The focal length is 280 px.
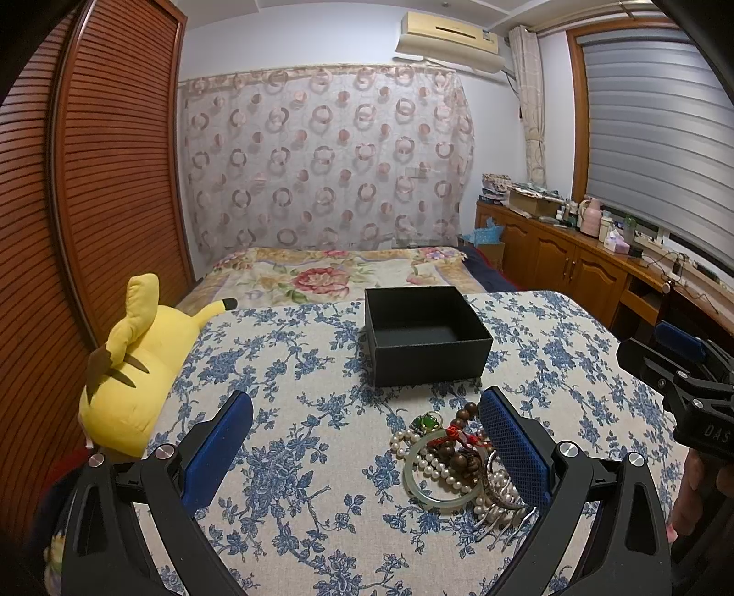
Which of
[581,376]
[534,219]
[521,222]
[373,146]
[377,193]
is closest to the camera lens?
[581,376]

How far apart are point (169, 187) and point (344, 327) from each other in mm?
1132

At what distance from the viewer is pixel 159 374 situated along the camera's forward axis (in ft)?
1.47

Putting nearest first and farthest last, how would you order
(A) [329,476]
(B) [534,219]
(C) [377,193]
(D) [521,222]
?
(A) [329,476] < (B) [534,219] < (D) [521,222] < (C) [377,193]

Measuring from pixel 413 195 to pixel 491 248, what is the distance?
0.73 metres

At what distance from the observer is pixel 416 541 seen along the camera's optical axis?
0.15m

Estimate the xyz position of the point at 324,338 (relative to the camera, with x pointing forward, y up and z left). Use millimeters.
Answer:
(378, -35, 57)

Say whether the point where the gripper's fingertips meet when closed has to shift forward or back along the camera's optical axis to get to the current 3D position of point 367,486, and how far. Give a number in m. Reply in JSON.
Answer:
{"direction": "forward", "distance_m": 0.069}

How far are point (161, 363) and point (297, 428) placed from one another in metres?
0.43

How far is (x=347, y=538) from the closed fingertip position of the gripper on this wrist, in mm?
135

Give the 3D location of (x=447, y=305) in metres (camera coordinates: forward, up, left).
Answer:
(0.389, 0.010, -0.114)

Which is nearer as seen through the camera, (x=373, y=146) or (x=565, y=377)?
(x=565, y=377)

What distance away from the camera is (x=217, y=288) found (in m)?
1.05

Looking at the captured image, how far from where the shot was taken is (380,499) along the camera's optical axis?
0.19 metres

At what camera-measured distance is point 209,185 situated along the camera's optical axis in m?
1.76

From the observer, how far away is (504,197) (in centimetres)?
186.7

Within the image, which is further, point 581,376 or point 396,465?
point 581,376

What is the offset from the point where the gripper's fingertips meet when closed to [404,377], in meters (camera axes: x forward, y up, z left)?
(0.162, -0.034, -0.040)

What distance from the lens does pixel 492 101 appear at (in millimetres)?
1703

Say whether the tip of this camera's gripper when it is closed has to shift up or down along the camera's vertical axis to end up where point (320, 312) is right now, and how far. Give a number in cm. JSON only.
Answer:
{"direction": "up", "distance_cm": 3.4}

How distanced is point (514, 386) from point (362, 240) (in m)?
2.03

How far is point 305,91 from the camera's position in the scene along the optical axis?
155.4cm

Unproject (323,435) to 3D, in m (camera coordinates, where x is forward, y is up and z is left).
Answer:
(0.244, -0.115, 0.040)

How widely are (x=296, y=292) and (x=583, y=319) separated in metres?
0.98

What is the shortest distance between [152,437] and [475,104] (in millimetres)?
2625

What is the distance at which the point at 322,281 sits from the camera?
1.22m

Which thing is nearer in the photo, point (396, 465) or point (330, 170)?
point (396, 465)
